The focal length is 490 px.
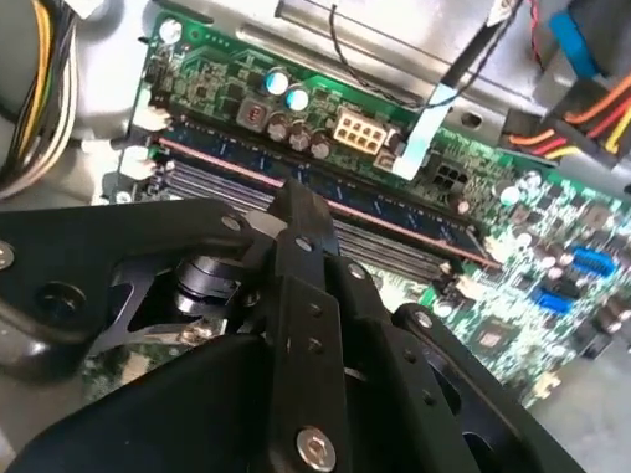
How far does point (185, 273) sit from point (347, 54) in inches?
5.03

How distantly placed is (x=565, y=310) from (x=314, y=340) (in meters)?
0.197

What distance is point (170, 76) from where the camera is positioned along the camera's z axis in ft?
0.603

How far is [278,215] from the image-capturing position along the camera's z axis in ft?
0.470

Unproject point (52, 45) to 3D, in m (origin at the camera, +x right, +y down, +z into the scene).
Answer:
(-0.100, -0.073, 0.177)

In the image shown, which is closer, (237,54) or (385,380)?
(385,380)

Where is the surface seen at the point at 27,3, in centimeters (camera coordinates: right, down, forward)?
(-10.9, -8.9, 17.6)

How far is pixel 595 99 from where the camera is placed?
135mm

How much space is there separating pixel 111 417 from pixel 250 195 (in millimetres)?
137

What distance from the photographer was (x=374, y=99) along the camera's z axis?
19.2 cm

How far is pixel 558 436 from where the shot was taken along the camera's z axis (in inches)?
10.31

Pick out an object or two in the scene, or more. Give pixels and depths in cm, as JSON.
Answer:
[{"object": "ram", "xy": [383, 199], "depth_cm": 19.9}, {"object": "motherboard", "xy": [532, 226], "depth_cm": 22.5}]

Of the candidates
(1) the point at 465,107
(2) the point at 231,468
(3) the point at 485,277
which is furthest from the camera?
(3) the point at 485,277

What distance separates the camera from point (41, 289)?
0.067 metres

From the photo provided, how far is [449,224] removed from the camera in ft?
0.683

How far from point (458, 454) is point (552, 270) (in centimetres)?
18.1

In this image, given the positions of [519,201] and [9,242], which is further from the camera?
[519,201]

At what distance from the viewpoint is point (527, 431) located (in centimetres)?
9.4
